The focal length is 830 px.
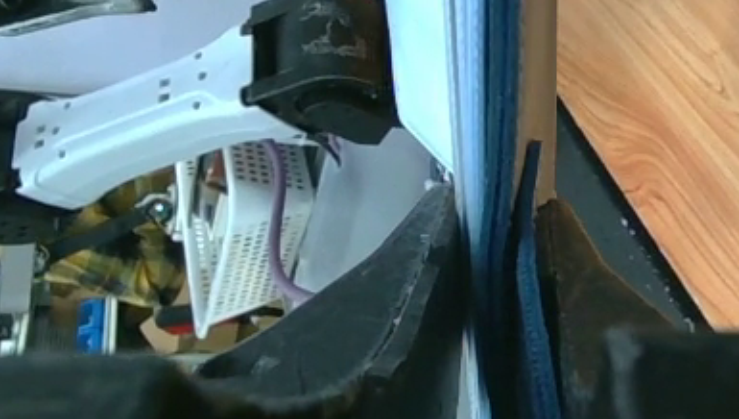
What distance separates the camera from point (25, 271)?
941 mm

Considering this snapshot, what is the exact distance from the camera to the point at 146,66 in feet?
2.742

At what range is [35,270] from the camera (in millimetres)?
958

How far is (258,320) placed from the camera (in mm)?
1145

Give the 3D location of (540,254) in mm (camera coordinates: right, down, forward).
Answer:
(23, 6, 107)

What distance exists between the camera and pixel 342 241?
34.79 inches

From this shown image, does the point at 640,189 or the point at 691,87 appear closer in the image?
the point at 691,87

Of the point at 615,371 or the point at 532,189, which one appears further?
the point at 532,189

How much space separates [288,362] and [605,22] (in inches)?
14.96

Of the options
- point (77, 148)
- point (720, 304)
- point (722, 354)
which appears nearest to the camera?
point (722, 354)

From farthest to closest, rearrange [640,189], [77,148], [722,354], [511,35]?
[77,148] > [640,189] > [511,35] > [722,354]

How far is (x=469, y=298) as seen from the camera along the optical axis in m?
0.117

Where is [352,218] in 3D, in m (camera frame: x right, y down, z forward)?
(-0.013, 0.007, 0.848)

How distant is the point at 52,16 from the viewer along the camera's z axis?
0.261m

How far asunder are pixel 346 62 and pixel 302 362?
1.325 ft

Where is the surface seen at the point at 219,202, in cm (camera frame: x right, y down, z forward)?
(-16.2, -1.1, 98.2)

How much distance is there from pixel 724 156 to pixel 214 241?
2.532 feet

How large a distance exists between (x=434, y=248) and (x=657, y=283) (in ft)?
0.948

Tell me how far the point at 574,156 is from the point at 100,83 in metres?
0.540

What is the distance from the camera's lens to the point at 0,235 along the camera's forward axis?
617mm

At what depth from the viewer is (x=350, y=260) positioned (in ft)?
2.789

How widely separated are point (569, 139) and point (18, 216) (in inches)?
14.61

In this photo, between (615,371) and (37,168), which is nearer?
(615,371)
